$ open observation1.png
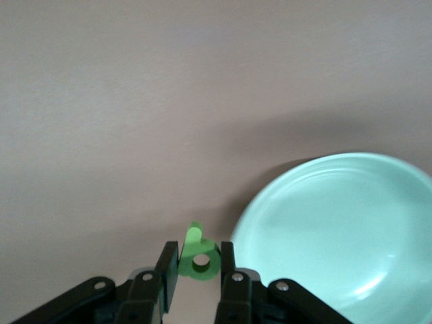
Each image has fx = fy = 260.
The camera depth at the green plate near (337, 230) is 240mm.
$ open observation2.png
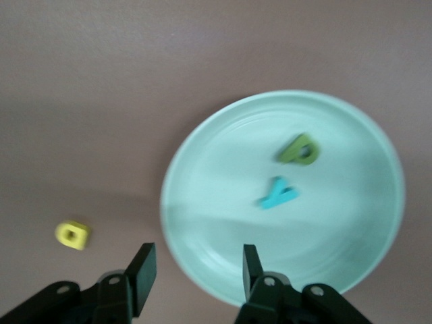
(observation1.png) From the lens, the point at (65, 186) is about 234mm away.
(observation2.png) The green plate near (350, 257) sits 242mm from the camera.
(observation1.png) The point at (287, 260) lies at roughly 245mm from the camera.
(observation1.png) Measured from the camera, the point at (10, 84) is 217mm away.
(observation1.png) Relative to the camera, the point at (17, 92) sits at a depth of 218mm.
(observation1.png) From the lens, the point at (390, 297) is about 252mm away.
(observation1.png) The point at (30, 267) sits 250mm from the camera.
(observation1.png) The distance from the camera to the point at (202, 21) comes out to 209mm.
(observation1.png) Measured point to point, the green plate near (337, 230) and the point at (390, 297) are 92mm apart.
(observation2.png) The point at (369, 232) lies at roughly 233mm from the camera.
